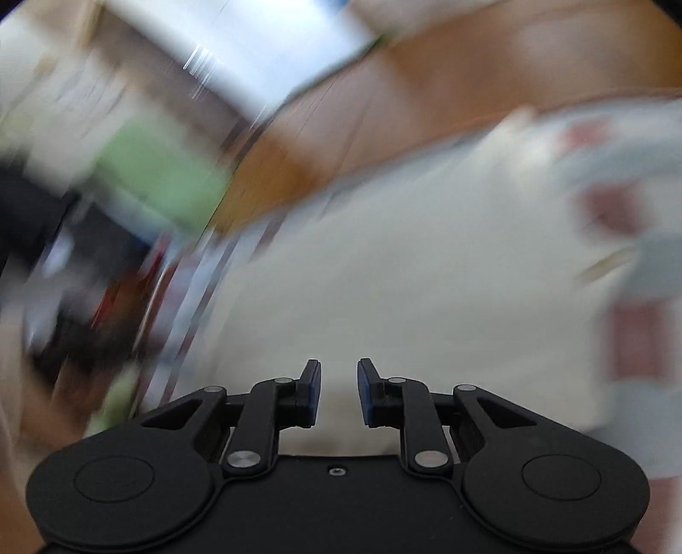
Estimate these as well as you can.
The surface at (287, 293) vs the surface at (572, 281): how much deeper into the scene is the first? By about 22.2 centimeters.
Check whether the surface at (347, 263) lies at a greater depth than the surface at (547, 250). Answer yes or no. yes
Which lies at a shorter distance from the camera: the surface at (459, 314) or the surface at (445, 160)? The surface at (459, 314), I think.
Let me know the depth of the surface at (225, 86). About 157.3 centimeters.
